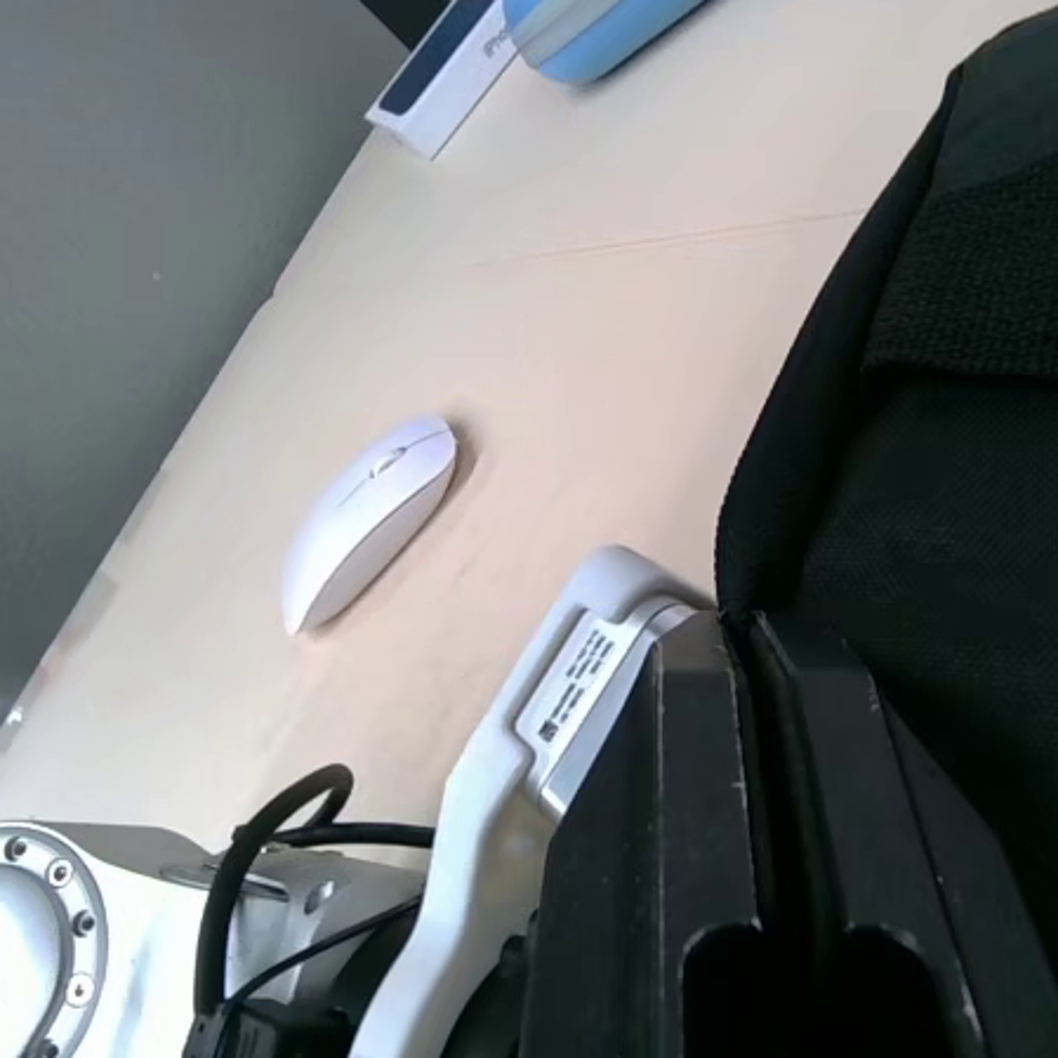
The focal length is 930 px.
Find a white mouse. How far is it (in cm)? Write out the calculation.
Location: (373, 510)
Edges: (283, 601), (452, 432)
Apparent size = √((452 − 283)² + (601 − 432)²) = 239 px
Physical size ≈ 10.0 cm
Distance = focal length × physical size ÷ apparent size = 930 × 10.0 ÷ 239 = 38.9 cm
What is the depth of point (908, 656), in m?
0.103
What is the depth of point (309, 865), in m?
0.193
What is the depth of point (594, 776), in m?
0.072
